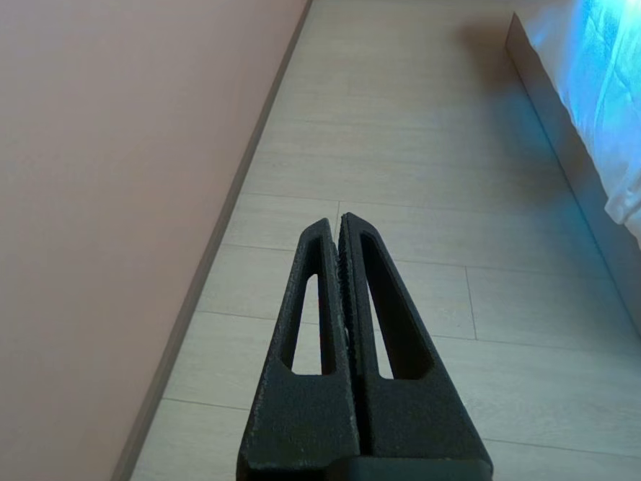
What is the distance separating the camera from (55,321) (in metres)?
0.491

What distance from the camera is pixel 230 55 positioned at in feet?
3.493

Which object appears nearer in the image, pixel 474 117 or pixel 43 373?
pixel 43 373

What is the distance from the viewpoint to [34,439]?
0.469m

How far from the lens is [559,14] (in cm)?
101.5

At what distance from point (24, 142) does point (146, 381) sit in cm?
45.9

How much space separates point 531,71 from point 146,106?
1.358 meters

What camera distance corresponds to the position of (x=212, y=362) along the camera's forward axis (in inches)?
33.47

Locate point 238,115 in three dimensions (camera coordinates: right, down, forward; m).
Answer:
(-0.206, -0.312, 1.169)

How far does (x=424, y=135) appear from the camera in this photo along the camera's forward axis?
1.437 metres

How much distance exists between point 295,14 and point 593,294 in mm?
1508

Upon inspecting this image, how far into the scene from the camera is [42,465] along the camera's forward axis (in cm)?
48.3

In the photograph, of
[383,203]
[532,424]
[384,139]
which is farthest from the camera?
[384,139]

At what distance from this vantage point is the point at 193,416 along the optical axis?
0.773 metres

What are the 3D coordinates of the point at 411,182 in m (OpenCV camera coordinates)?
(0.239, -0.154, 1.266)

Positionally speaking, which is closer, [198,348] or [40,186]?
[40,186]

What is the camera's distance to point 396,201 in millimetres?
1208

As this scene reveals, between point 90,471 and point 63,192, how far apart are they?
37.3cm

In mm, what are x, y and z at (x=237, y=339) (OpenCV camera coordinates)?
(-160, 191, 889)

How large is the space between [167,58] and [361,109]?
914mm

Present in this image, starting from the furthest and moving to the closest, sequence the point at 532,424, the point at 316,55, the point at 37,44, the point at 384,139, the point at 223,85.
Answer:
the point at 316,55 > the point at 384,139 > the point at 223,85 > the point at 532,424 > the point at 37,44

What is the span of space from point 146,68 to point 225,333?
0.492 m

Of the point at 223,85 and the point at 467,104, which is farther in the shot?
the point at 467,104
